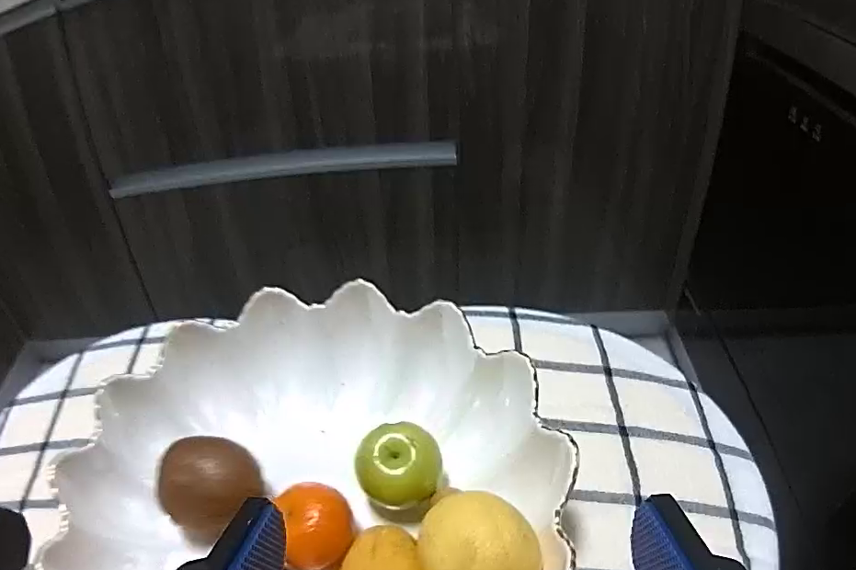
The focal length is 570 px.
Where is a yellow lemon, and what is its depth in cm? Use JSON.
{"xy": [478, 552], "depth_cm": 22.9}
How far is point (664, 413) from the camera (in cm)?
36.8
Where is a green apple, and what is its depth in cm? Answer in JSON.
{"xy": [396, 461], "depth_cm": 29.0}
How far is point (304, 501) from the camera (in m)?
0.272
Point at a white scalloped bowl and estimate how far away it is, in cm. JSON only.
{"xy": [302, 361], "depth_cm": 36.4}
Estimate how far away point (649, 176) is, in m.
0.836
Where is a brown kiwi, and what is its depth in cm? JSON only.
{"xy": [207, 478], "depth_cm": 25.7}
